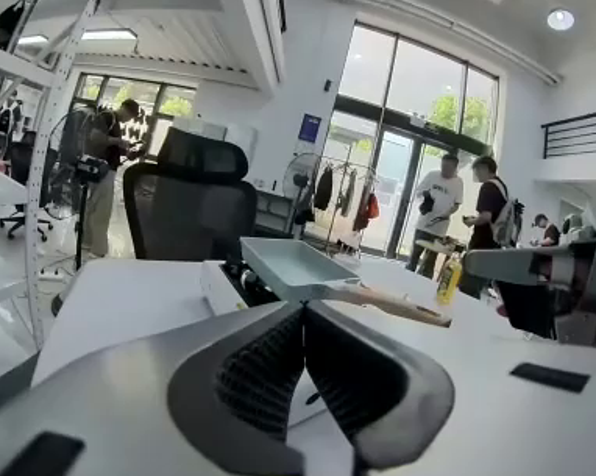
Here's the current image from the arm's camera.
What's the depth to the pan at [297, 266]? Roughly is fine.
Roughly 0.5 m.
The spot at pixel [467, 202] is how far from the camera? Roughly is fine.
Depth: 3.8 m.
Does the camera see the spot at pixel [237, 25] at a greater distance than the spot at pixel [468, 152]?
No.
